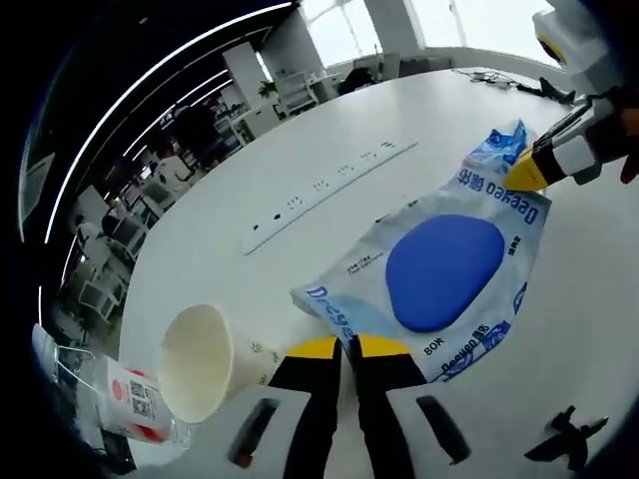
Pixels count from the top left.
* **further back: point (211, 255) or point (283, 96):** point (283, 96)
* **est. distance point (211, 255) to point (161, 272) (inches):** 7.4
* **spatial distance point (283, 96) to point (243, 304) (inches):** 117.3
